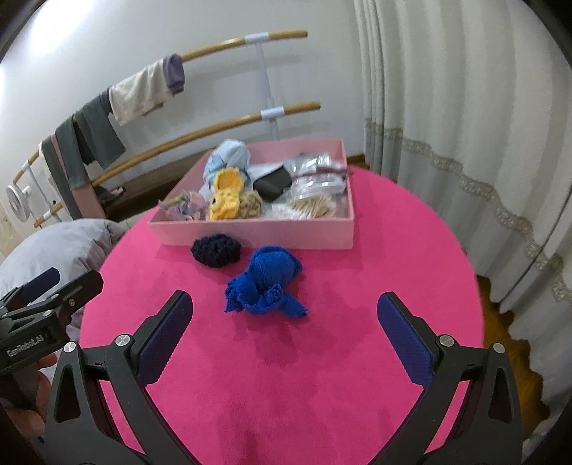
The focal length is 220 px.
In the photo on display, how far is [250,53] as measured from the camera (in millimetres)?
1060

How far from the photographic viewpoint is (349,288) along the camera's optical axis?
21.4cm

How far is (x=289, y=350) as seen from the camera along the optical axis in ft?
0.583

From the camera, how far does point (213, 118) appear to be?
1.307 metres

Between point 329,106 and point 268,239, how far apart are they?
5.096 feet

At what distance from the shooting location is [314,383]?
0.152 metres

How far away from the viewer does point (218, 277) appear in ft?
0.827

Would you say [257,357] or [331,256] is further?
[331,256]

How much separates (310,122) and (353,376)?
165.6 cm

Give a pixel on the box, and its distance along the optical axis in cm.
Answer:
(250, 233), 25.5 cm

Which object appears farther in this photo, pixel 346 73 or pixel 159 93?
pixel 346 73

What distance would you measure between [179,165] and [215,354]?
55.77 inches

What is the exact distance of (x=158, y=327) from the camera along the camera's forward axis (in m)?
0.075

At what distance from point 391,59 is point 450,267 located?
1.272 meters

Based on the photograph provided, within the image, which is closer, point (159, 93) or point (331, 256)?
point (331, 256)

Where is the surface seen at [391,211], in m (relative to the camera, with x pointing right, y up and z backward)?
(0.153, 0.027, -0.286)

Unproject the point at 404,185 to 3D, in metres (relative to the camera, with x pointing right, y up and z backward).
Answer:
(0.786, 0.294, -1.273)

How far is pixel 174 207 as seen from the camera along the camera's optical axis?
31.4 cm
